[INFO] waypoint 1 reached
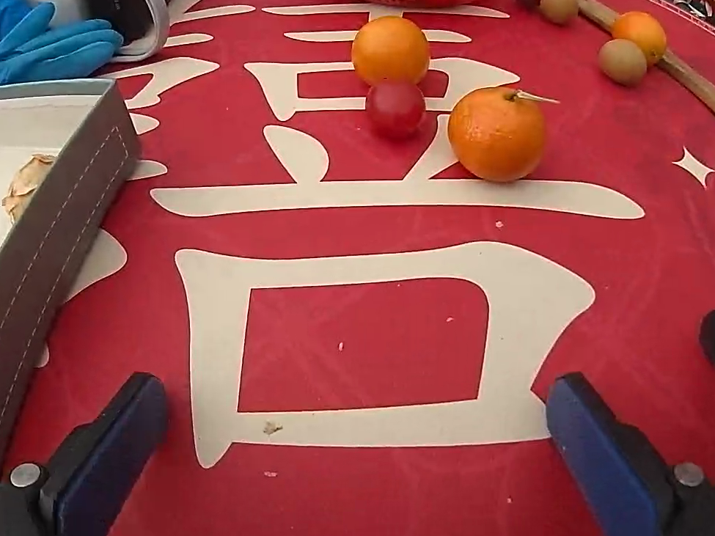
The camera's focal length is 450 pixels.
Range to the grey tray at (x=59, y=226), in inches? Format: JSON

{"answer_in": 4.7}

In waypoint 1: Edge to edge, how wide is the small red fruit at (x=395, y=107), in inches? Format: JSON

{"answer_in": 0.9}

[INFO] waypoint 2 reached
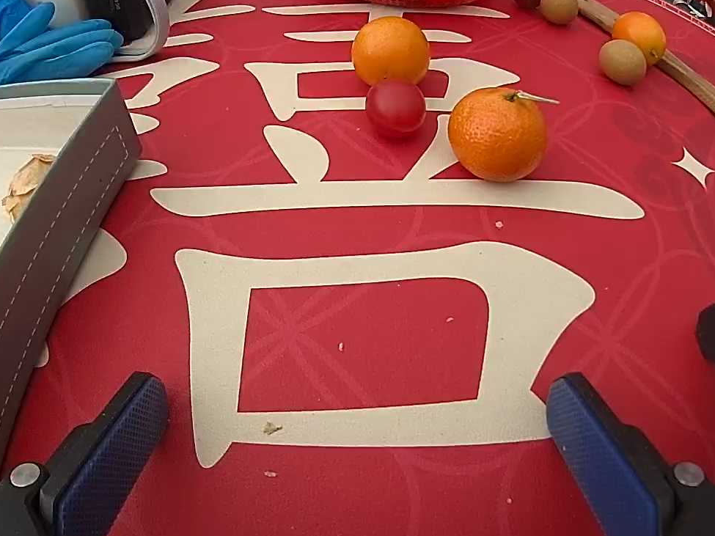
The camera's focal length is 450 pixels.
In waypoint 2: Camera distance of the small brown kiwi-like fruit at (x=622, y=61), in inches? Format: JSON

{"answer_in": 7.5}

